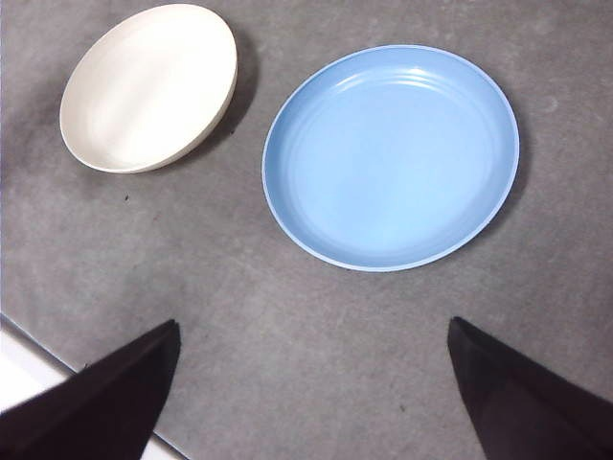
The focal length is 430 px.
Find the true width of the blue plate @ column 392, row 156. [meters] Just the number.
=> 0.199
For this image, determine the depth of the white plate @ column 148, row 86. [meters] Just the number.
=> 0.464
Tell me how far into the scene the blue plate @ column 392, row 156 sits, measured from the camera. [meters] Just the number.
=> 0.361
